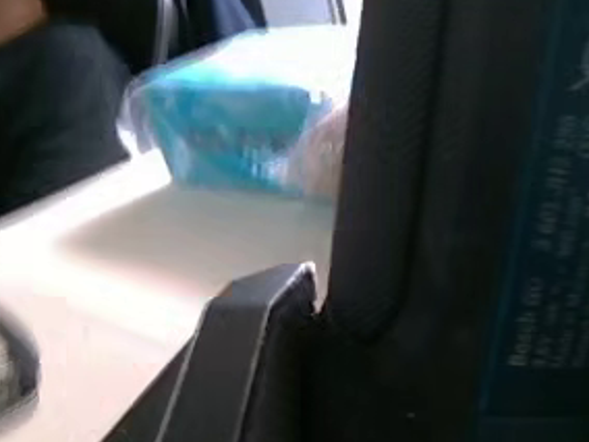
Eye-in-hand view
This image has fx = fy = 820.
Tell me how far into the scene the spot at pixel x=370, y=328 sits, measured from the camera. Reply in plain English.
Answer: The spot at pixel x=370, y=328 has a depth from the camera of 7.5 centimeters.
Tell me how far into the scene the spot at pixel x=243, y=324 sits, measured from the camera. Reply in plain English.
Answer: The spot at pixel x=243, y=324 has a depth from the camera of 7.7 centimeters.
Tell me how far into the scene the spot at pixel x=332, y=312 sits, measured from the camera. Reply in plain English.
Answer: The spot at pixel x=332, y=312 has a depth from the camera of 8.1 centimeters.
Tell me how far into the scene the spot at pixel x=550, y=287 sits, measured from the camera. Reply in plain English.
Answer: The spot at pixel x=550, y=287 has a depth from the camera of 6.7 centimeters.
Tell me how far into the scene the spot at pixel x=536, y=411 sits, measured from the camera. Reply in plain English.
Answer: The spot at pixel x=536, y=411 has a depth from the camera of 7.1 centimeters.
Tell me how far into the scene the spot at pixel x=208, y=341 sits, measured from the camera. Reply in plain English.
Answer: The spot at pixel x=208, y=341 has a depth from the camera of 7.6 centimeters.
